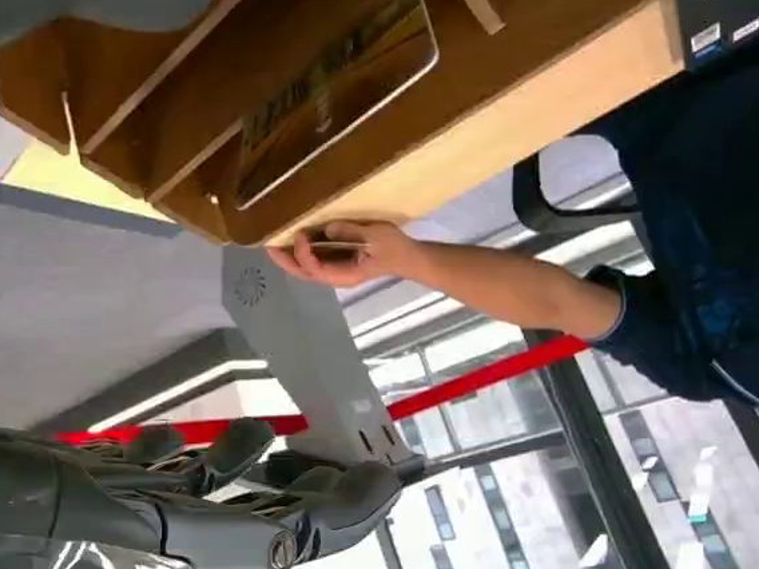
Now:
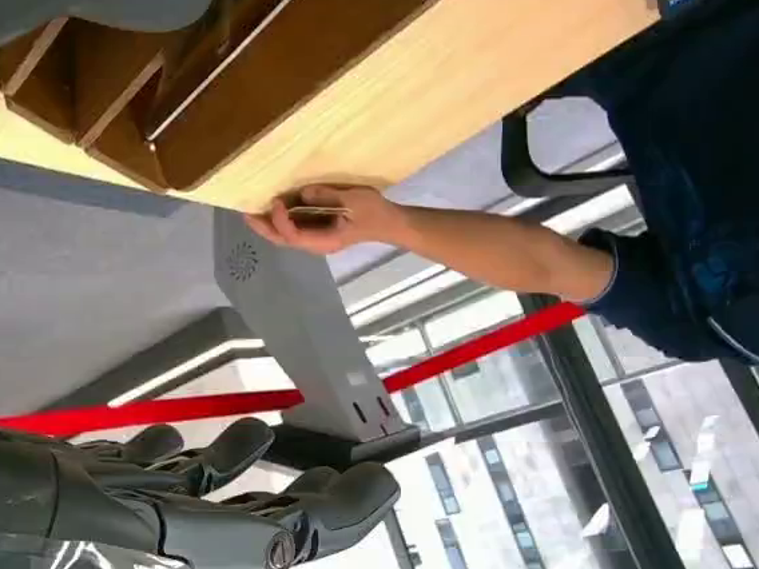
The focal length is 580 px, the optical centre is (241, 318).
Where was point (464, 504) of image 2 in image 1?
[459, 530]
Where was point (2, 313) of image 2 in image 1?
[3, 327]
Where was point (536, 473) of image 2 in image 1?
[532, 501]
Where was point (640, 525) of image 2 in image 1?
[639, 557]
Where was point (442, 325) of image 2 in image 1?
[442, 350]
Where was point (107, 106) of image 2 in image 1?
[182, 165]
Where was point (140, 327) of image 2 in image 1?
[140, 345]
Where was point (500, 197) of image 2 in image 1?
[502, 226]
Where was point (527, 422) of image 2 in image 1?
[526, 451]
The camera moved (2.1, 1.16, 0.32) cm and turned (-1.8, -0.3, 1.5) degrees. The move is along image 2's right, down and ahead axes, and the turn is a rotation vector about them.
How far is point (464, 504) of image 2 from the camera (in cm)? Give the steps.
In image 1: (459, 530)
Lens distortion: small
With the camera's turn undone = (459, 530) rotated by (1.8, 0.3, -1.5) degrees = (465, 504)
Parallax in x = 465 − 464 = 1 px, too small to triangulate
Depth ≈ 347.5 cm
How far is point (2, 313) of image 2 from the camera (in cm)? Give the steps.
In image 1: (3, 327)
Lens distortion: small
With the camera's turn undone = (3, 327) rotated by (1.8, 0.3, -1.5) degrees = (7, 315)
Parallax in x = 7 − 2 = 5 px, too small to triangulate
Depth ≈ 250.9 cm
